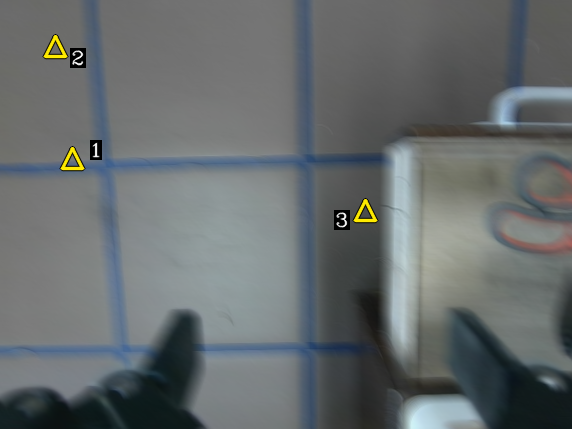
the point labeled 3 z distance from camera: 20 in
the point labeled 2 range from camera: 19 in
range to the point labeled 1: 19 in
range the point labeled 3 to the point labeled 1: 14 in
